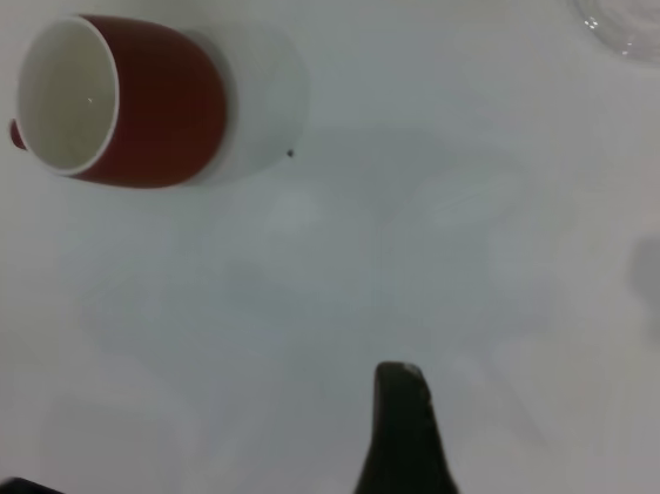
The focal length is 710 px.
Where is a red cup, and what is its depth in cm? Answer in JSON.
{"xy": [123, 101], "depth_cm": 34.4}
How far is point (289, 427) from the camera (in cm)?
40.8
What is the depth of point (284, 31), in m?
0.397
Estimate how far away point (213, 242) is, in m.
0.430
